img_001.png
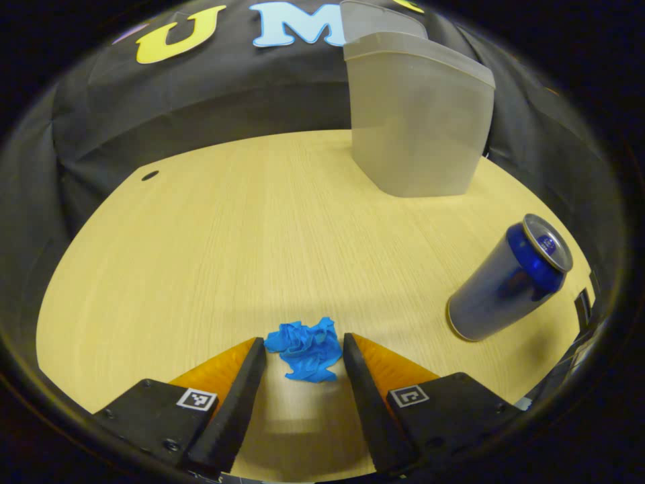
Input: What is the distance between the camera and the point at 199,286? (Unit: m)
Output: 0.198 meters.
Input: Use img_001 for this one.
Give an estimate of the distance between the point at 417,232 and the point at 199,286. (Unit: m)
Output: 0.278 meters.
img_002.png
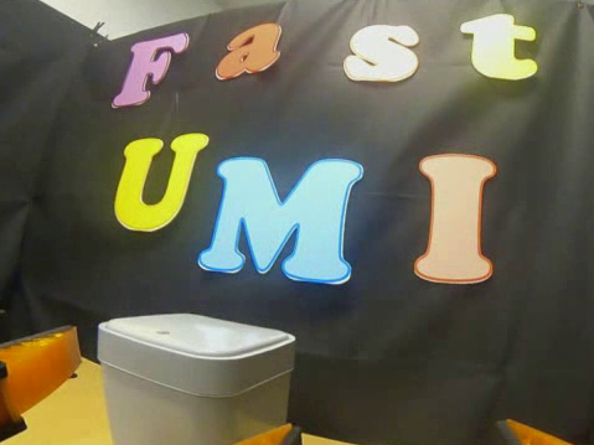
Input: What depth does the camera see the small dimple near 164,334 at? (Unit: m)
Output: 0.430 meters.
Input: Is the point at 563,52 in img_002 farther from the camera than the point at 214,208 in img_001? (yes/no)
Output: Yes.
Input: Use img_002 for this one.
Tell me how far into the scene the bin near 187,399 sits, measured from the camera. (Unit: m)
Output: 0.366 meters.
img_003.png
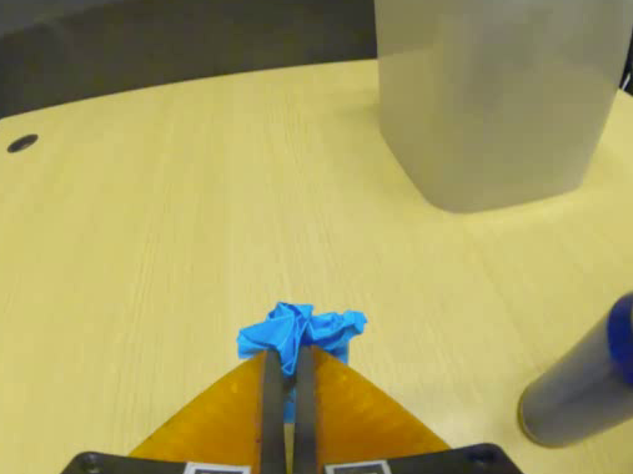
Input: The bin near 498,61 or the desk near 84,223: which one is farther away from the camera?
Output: The desk.
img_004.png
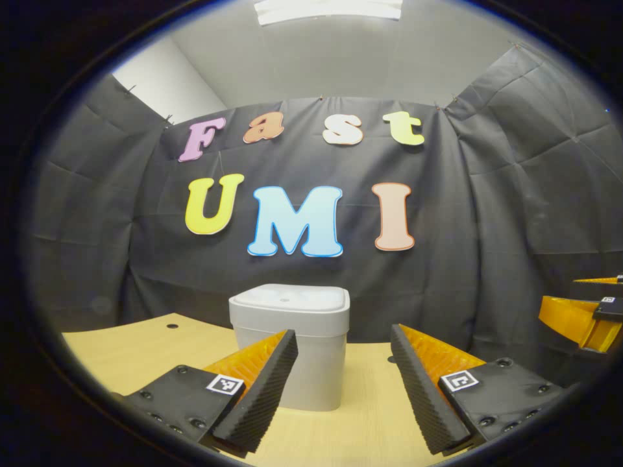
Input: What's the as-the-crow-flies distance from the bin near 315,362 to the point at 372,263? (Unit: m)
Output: 0.645 meters.
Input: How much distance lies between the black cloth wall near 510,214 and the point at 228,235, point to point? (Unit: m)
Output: 1.326 meters.
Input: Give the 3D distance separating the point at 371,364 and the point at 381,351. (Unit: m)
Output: 0.120 meters.
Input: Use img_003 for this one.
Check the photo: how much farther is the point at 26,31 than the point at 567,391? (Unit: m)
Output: 0.384 meters.
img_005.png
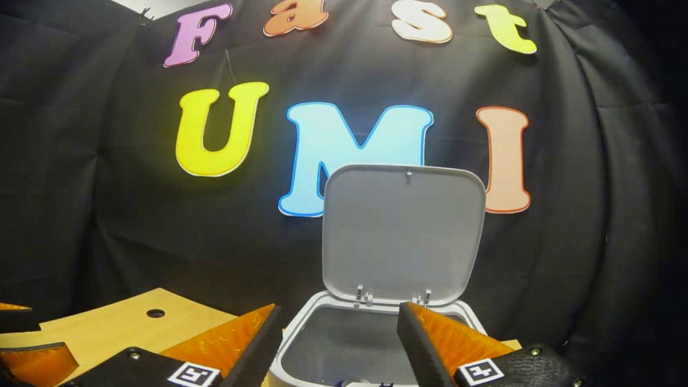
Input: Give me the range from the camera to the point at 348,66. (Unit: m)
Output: 0.609 meters.
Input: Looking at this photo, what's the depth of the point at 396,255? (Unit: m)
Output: 0.303 meters.
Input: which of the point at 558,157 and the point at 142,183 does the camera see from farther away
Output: The point at 142,183.
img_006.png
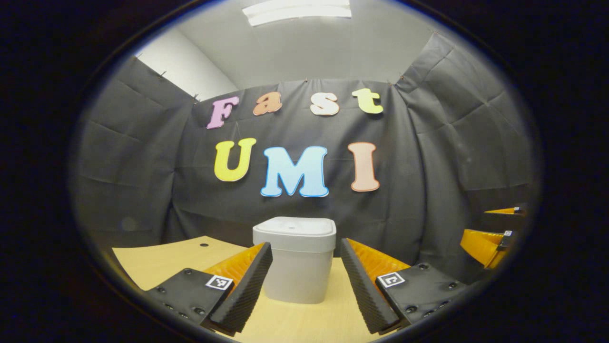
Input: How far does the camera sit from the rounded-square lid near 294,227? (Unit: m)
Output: 0.410 meters.
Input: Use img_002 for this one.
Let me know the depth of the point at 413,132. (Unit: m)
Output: 0.836 meters.
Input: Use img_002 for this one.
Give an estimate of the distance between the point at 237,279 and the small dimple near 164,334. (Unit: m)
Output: 0.459 meters.
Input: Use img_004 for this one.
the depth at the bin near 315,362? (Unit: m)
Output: 0.305 meters.
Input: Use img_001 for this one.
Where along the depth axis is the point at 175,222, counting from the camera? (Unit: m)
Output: 0.285 meters.
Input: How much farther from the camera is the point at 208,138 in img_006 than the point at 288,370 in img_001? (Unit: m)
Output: 1.023 meters.
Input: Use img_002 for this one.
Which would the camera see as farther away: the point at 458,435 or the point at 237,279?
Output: The point at 237,279.
